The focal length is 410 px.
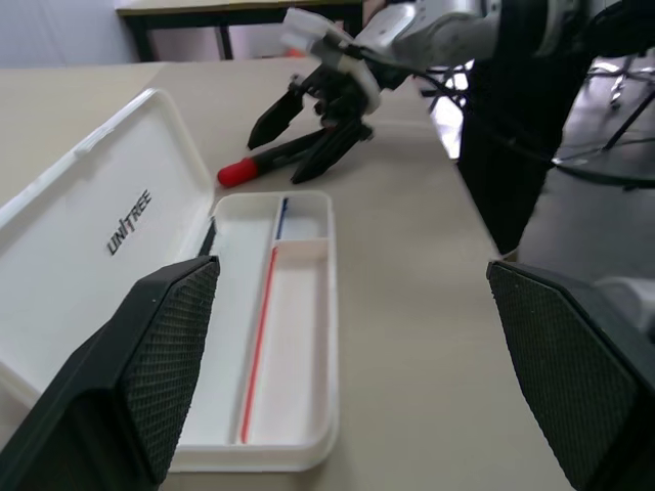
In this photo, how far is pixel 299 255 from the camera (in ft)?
0.830

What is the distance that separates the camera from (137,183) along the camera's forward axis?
0.718ft

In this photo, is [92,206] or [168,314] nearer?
[168,314]

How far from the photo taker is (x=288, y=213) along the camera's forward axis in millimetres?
300

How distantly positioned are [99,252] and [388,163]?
0.250 metres

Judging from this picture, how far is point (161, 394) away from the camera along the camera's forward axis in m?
0.068

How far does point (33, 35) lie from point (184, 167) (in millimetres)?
905

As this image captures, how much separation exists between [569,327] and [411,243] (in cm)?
20.2

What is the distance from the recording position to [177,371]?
75 mm

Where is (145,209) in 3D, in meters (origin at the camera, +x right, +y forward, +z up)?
(-0.099, 0.222, 0.021)

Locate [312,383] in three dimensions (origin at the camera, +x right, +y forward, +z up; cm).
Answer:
(-0.6, 18.4, -6.2)

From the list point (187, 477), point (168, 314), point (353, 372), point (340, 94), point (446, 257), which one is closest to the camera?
point (168, 314)

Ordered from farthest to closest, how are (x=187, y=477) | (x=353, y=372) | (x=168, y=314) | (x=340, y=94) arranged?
(x=340, y=94) → (x=353, y=372) → (x=187, y=477) → (x=168, y=314)

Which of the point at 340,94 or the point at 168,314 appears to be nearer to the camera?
the point at 168,314

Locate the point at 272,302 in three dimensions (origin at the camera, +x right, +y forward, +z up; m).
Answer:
(-0.030, 0.227, -0.031)

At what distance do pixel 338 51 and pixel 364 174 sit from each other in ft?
0.324

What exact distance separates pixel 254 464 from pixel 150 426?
0.333 feet

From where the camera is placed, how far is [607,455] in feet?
0.201

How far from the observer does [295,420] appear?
0.169m

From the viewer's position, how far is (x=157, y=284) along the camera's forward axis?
0.076 metres

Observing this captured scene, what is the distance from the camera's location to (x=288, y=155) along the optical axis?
36.4 centimetres

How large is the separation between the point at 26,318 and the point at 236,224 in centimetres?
16.7

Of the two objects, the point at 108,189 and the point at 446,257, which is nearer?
the point at 108,189
